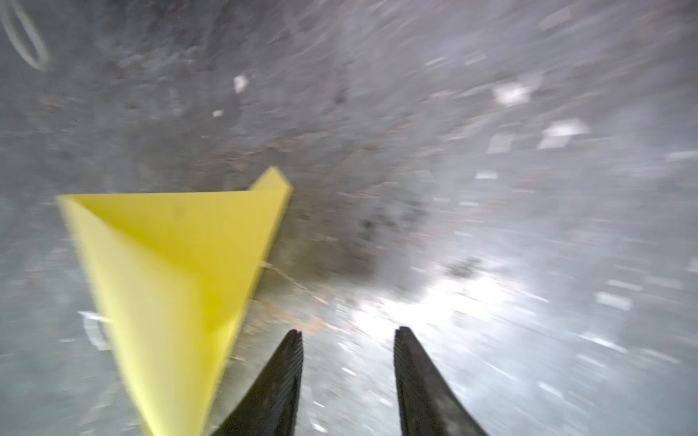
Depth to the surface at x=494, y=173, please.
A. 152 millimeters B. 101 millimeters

B.

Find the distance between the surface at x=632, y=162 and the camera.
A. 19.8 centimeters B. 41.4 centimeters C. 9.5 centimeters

C.

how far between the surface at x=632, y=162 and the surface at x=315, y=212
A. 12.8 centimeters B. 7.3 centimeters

A.

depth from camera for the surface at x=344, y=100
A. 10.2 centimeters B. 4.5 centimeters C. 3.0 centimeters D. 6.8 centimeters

A.

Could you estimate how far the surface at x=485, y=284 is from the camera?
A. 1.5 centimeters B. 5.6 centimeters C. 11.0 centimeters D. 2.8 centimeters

C.

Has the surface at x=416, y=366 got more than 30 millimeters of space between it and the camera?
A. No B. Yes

B.

